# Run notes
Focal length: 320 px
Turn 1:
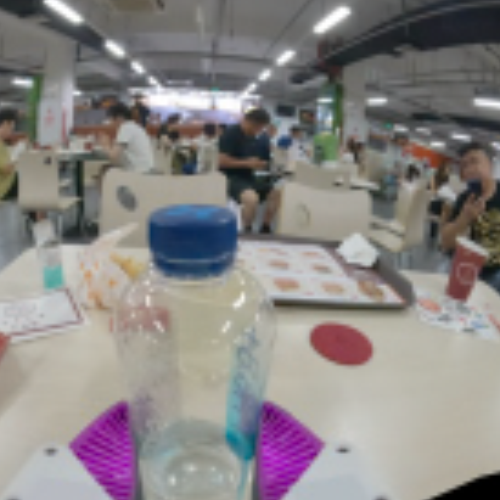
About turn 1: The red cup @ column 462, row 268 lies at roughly 57.7 centimeters from the camera.
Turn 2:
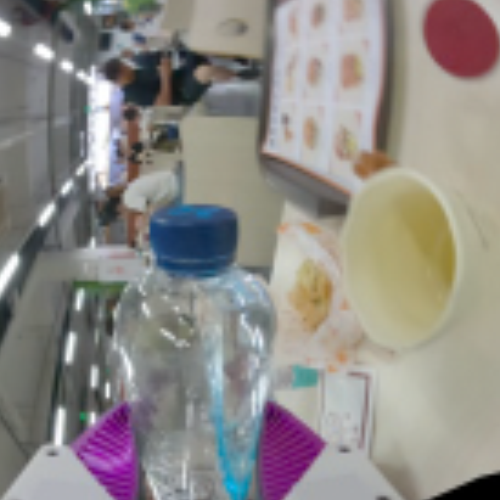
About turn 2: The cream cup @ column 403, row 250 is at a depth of 19.3 centimeters.
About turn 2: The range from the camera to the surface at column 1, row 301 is 314.8 centimeters.
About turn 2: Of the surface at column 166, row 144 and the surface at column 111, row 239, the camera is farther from the surface at column 111, row 239.
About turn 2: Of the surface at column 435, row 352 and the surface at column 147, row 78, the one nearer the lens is the surface at column 435, row 352.
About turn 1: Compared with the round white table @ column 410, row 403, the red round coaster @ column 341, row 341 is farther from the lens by 10.4 centimeters.
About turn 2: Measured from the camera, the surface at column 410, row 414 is 23.5 centimeters away.
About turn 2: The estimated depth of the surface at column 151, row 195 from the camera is 249.8 centimeters.
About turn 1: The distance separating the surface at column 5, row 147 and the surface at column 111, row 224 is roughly 207.4 centimeters.
